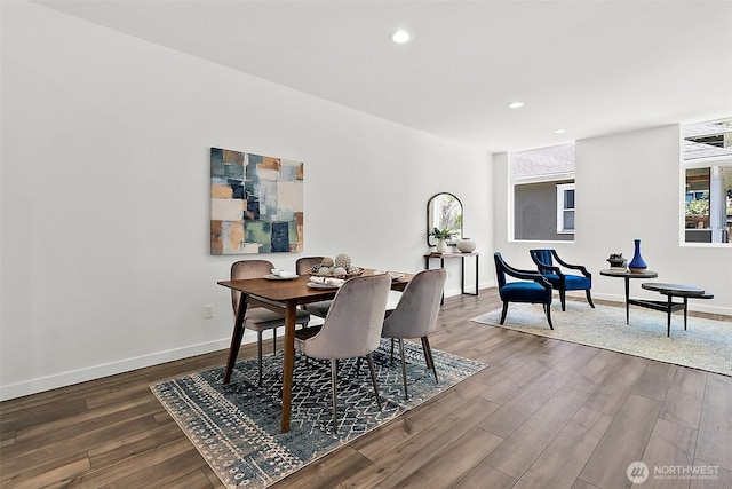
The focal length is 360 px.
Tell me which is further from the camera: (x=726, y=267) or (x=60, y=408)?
(x=726, y=267)

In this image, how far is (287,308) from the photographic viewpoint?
2.01 m

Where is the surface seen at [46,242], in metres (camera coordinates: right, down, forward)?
(-2.25, -0.02, 2.51)

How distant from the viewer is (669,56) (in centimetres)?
311

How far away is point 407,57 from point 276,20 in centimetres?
116

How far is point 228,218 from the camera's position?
333cm

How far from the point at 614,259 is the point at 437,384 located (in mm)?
3495

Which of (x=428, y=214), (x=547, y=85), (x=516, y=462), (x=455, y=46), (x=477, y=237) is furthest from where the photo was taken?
(x=477, y=237)

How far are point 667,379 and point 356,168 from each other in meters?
3.61

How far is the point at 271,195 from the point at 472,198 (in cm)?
419

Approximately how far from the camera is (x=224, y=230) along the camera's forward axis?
331cm

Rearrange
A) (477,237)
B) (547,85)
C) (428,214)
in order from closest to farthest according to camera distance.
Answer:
(547,85) → (428,214) → (477,237)

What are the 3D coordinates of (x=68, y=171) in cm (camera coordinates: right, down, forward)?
(-217, -53, 259)

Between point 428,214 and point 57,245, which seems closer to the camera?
point 57,245

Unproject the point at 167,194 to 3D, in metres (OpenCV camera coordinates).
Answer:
(-1.69, -0.43, 3.02)

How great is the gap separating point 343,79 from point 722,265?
5.50 metres

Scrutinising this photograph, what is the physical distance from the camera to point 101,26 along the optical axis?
8.92ft

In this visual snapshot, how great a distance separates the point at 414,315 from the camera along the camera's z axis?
245 centimetres

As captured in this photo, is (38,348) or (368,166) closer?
(38,348)

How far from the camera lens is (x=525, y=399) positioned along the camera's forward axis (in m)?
2.39

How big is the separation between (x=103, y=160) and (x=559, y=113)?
199 inches

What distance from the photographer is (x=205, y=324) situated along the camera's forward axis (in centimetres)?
327

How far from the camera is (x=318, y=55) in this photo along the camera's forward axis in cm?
312
